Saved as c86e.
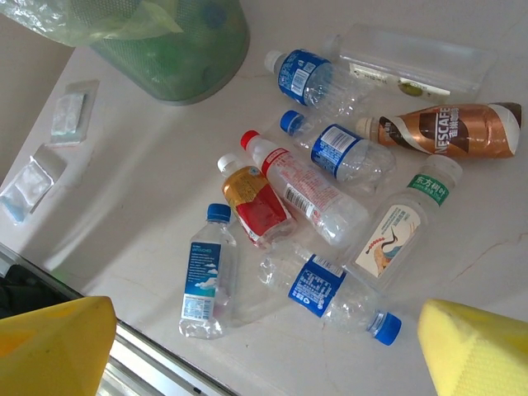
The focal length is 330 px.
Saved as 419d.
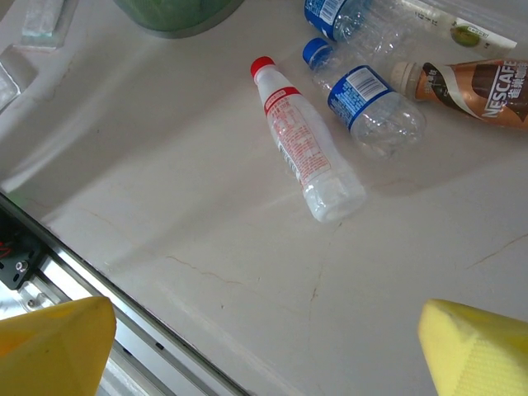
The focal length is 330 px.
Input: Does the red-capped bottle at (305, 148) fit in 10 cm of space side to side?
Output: yep
